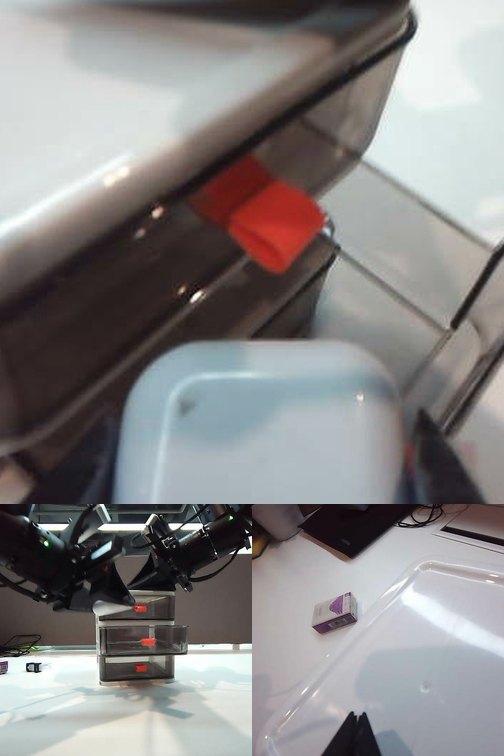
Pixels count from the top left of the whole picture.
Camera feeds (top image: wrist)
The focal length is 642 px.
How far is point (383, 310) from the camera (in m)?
0.270
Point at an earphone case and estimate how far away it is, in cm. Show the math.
Position in the image: (259, 433)
Edge pixels: (120, 429), (403, 429)
Size in the image = 403 - 120 = 283 px
Real size ≈ 3.9 cm
Depth = focal length * real size / size in the image = 642 * 3.9 / 283 = 8.8 cm
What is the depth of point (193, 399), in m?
0.090
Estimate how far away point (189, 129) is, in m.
0.104
